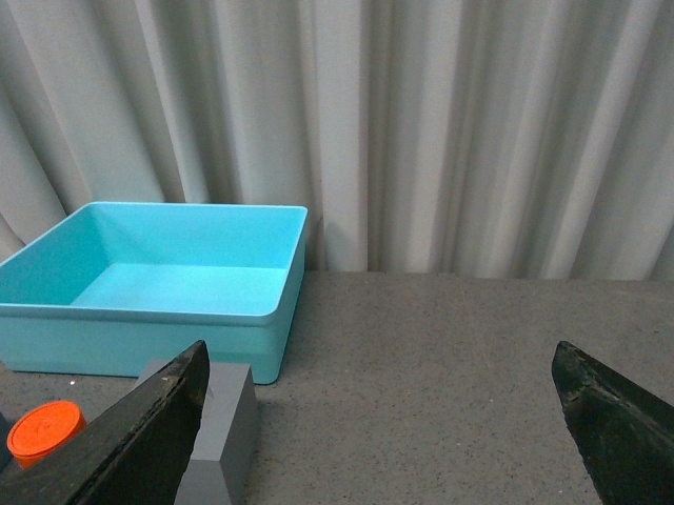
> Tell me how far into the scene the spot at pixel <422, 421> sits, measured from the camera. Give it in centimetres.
I'd estimate 39.5 centimetres.
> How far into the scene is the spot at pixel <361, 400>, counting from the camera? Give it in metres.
The depth is 0.417 metres.
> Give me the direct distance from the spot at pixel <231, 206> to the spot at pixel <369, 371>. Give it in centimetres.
I'd say 29.6 centimetres.
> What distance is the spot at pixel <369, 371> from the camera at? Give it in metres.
Close to 0.448 metres.
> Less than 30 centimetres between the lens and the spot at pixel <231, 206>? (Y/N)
N
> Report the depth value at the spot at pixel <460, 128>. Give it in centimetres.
54.7 centimetres, roughly.
